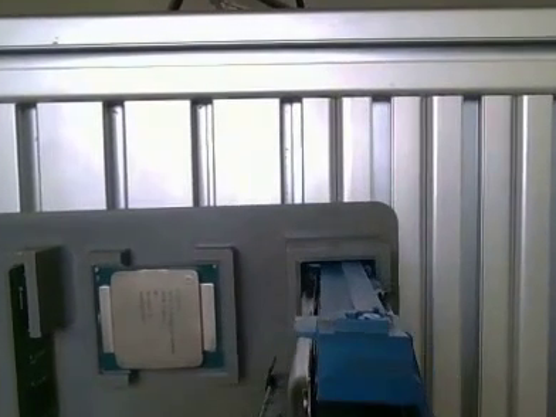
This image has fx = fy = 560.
camera-to-memory stick @ (34, 362) distance: 235 mm
camera-to-pixel (121, 99) distance: 252 mm
pixel (360, 404) or pixel (94, 88) farther away: pixel (94, 88)
pixel (138, 36) camera depth: 248 mm
